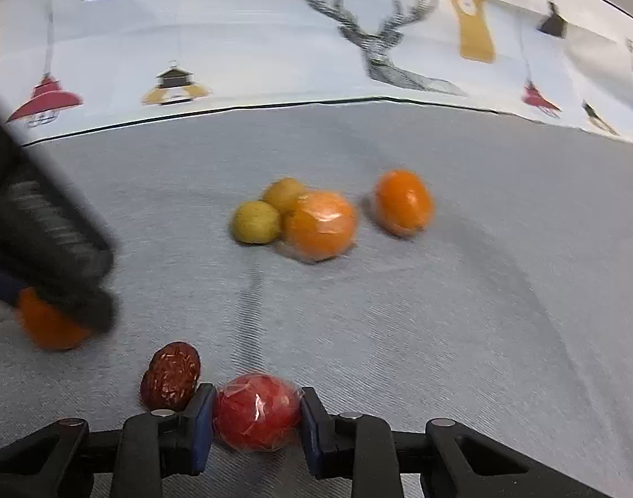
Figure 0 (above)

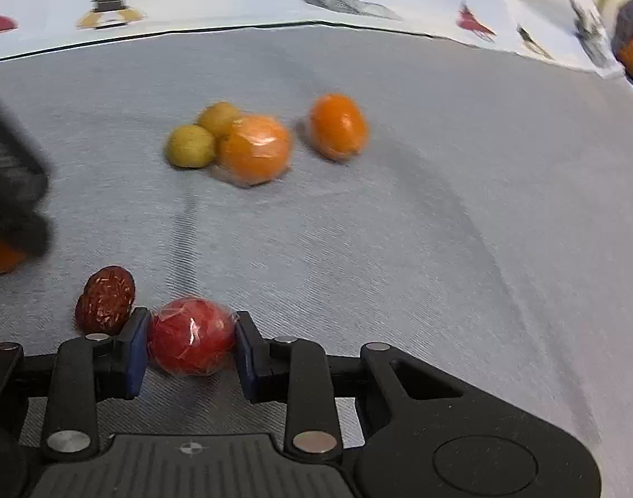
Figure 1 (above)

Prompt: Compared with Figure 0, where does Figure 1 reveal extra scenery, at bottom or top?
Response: bottom

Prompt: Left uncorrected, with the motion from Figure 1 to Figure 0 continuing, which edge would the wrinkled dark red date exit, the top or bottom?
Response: bottom

